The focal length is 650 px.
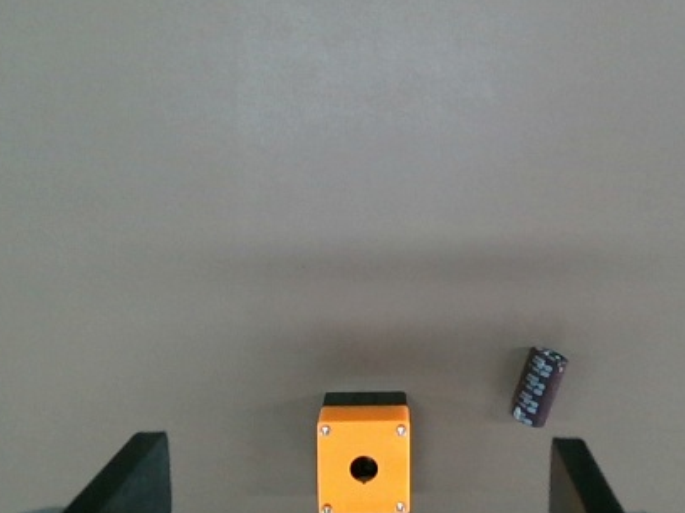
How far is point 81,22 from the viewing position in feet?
1.74

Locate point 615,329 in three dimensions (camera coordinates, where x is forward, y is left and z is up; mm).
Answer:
(543, -235, -63)

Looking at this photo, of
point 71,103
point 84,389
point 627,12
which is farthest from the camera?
point 84,389

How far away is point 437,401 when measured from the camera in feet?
1.85

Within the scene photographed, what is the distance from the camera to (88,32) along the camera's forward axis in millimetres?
531

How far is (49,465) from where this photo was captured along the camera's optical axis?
59.6 centimetres

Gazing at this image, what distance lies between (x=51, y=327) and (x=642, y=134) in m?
0.52

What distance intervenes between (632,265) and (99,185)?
1.475 ft

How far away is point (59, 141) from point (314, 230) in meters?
0.22

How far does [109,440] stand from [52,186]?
22.1 cm

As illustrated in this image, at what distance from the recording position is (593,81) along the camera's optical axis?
50.9 cm

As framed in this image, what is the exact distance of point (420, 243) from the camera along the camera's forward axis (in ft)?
1.78

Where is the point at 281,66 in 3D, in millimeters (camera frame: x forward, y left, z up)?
(524, 49, 154)

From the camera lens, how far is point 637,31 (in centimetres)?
49.9

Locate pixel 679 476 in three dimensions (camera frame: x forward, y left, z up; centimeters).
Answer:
(56.2, -30.0, -19.8)

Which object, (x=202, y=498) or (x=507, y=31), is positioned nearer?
(x=507, y=31)

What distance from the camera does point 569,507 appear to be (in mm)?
127

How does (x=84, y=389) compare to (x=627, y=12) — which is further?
(x=84, y=389)

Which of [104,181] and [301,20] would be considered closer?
[301,20]

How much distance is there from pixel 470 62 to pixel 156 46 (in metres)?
0.25

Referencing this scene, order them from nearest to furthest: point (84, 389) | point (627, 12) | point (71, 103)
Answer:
1. point (627, 12)
2. point (71, 103)
3. point (84, 389)

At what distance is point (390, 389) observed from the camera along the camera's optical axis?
1.855 ft

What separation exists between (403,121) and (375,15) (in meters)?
0.09
